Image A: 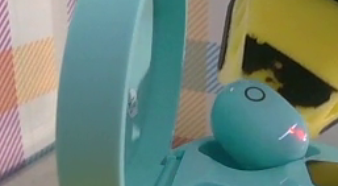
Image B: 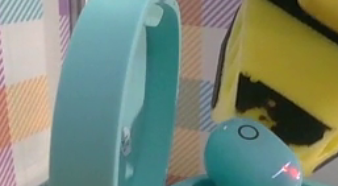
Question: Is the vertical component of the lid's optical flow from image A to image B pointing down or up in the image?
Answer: down

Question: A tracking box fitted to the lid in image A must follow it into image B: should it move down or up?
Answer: down

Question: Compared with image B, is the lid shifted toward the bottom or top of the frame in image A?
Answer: top

